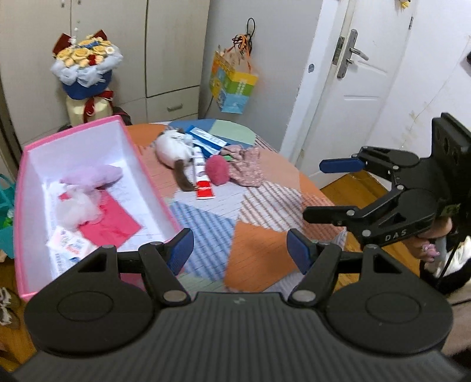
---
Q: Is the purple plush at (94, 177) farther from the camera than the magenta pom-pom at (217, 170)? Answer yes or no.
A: no
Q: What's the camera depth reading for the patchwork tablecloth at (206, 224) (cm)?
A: Looks like 35.9 cm.
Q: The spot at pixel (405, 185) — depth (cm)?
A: 16.5 cm, roughly.
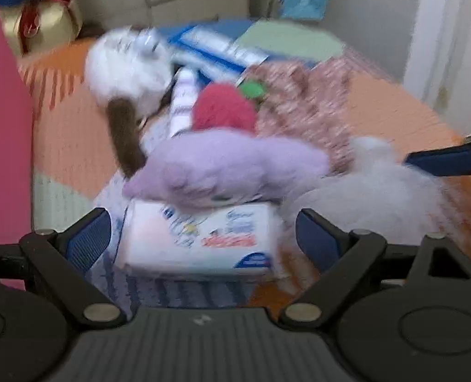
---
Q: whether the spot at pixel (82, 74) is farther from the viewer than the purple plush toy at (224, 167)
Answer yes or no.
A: yes
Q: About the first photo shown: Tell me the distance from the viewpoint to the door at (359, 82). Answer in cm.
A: Around 86.6 cm.
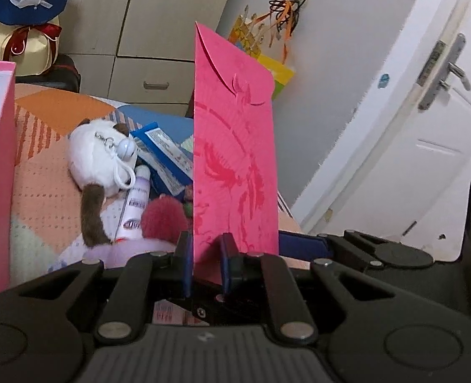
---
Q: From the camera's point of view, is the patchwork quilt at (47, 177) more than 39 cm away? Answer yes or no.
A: no
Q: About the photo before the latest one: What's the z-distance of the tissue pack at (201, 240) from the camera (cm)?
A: Somewhere near 17.9 cm.
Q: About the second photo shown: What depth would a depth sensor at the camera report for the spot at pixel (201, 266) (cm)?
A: Close to 17.1 cm.
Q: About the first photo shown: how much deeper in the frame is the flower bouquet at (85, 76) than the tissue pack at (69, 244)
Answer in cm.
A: I'd say 26.2 cm.
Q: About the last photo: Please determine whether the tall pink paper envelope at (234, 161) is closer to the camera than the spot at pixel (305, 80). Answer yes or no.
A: yes
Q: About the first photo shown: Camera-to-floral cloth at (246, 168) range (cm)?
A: Looks like 43.1 cm.
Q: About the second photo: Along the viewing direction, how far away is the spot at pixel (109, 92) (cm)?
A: Close to 22.4 cm.
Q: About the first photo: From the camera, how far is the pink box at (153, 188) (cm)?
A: 26.0 cm.
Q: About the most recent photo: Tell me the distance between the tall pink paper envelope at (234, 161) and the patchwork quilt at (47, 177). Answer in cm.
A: About 22.5 cm apart.
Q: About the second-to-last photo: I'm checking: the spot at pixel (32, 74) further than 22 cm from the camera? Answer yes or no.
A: yes
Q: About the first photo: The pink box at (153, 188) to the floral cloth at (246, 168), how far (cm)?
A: ~21.3 cm
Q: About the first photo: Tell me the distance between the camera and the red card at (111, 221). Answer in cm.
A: The depth is 31.1 cm.
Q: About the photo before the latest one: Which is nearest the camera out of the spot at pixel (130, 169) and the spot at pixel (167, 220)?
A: Pretty sure it's the spot at pixel (167, 220).
